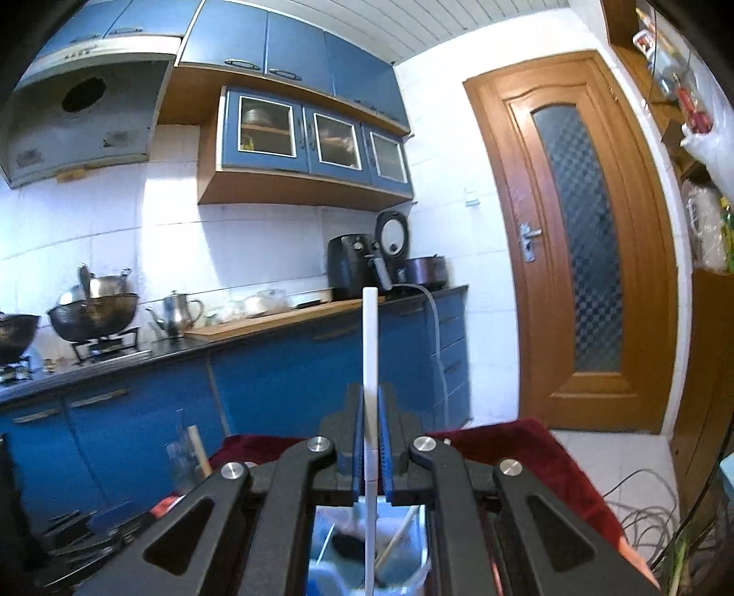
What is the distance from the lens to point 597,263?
921mm

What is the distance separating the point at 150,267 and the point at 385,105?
55.79 inches

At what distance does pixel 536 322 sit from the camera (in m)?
1.163

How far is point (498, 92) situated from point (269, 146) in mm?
1181

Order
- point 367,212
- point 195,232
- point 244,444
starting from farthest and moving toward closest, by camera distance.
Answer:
point 367,212 > point 195,232 > point 244,444

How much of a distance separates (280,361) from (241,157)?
27.83 inches

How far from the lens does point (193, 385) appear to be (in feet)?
1.719

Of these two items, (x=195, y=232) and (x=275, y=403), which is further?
(x=195, y=232)

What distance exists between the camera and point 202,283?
982 mm

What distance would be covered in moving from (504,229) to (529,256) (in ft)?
0.612

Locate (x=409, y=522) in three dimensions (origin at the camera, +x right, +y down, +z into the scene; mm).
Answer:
(29, 143, 157)

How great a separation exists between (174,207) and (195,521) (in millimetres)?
1222

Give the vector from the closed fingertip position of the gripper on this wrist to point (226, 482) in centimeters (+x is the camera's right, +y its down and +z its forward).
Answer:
(-3.9, 0.7, -7.1)

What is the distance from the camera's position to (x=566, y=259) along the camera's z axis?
3.333ft

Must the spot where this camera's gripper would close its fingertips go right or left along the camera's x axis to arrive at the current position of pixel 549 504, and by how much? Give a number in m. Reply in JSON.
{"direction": "right", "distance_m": 0.043}

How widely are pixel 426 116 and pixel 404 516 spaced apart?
1.796 meters

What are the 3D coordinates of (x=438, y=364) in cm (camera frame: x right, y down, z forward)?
(31.8, 21.0, 123.4)

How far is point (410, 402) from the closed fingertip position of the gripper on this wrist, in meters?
1.016

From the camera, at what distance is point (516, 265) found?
1188 millimetres

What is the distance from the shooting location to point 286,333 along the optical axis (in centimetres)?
70.2

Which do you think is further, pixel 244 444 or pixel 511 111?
pixel 511 111

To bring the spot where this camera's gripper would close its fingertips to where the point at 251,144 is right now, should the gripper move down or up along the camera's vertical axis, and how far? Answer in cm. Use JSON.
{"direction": "up", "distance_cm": 66.9}

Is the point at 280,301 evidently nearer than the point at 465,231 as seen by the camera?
Yes

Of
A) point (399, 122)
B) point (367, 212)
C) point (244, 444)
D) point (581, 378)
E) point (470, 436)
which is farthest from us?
point (367, 212)

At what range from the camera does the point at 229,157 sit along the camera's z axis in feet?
2.467

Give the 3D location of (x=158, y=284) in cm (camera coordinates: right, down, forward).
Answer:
(-79.6, -13.1, 84.7)

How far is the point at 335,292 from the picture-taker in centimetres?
119.5
